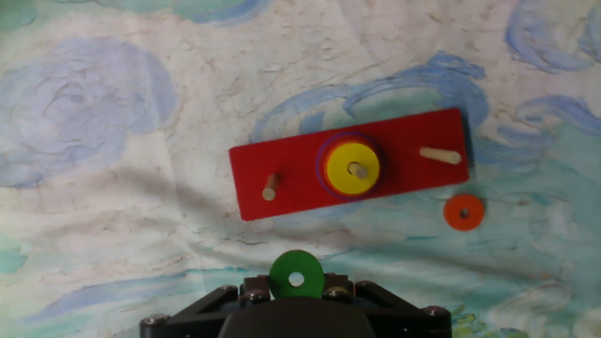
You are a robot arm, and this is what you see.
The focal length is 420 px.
Q1. Suppose the orange disc at 464,207 gets nudged to the left in the picture; would it end up more centred?
A1. yes

Q2. Would a hand coming straight in from the left edge of the frame pass the green disc at 297,262's horizontal position before reaching the orange disc at 464,207's?
A2. yes

